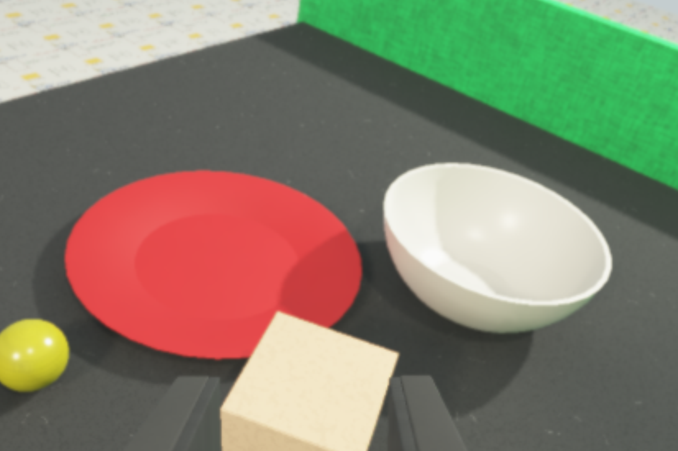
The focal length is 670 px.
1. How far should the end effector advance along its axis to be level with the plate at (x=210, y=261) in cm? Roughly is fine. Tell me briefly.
Approx. 41 cm.
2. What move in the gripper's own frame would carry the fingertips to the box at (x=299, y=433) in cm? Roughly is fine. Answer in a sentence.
You'd move 1 cm to the left, 9 cm down and 18 cm forward.
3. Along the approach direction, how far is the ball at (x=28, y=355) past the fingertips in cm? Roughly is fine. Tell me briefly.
26 cm more.
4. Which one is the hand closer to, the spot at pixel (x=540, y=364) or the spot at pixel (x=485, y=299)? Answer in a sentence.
Closest is the spot at pixel (x=485, y=299).
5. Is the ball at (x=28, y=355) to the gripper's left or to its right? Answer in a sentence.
It's left for the ball at (x=28, y=355).
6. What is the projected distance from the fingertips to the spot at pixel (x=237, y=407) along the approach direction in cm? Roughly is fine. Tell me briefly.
Still 19 cm.
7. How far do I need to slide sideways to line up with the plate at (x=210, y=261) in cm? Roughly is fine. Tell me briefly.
About 10 cm to the left.
